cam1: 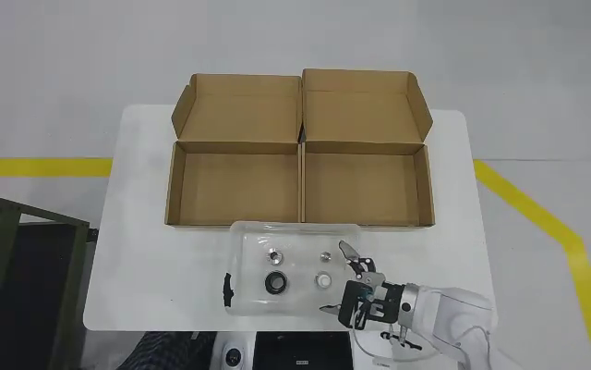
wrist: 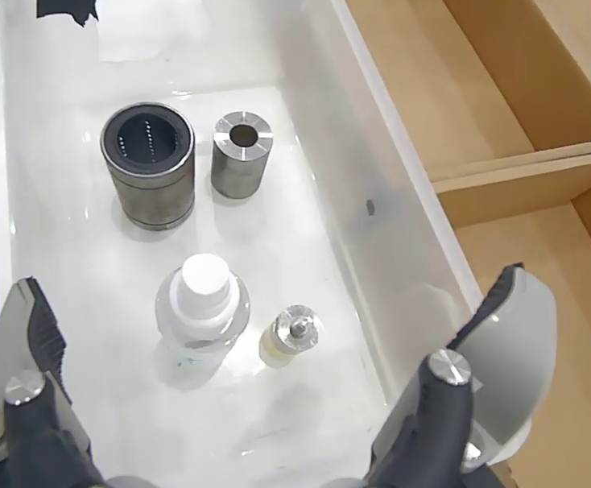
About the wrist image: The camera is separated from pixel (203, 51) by 275 mm.
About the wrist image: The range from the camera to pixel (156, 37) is 252 mm.
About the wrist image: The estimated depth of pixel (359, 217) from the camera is 253 mm.
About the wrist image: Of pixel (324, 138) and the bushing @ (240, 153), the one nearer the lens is the bushing @ (240, 153).
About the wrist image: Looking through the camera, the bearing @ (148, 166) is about 197 mm away.
